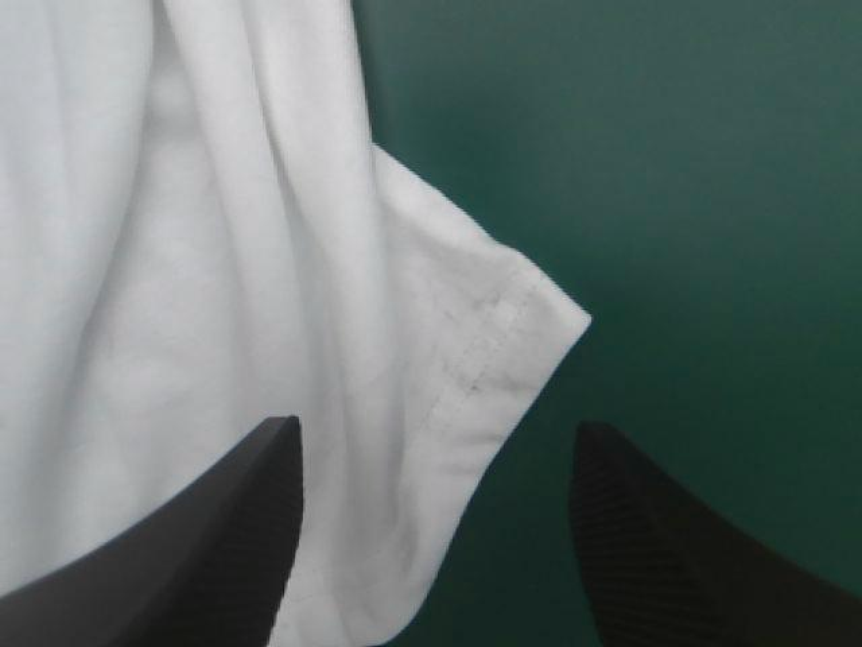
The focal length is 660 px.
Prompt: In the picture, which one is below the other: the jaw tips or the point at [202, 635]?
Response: The point at [202, 635].

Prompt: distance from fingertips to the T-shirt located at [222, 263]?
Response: Roughly 8.1cm.

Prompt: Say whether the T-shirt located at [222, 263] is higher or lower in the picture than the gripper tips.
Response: Higher.

